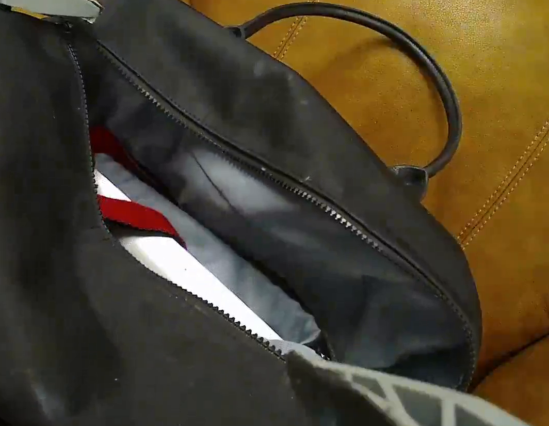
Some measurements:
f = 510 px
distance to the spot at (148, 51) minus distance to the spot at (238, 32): -11.6 centimeters
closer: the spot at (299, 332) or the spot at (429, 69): the spot at (299, 332)
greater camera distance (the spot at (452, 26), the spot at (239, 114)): the spot at (452, 26)
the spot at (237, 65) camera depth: 32.3 centimeters
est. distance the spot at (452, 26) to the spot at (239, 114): 34.7 centimeters
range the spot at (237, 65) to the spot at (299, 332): 17.6 centimeters
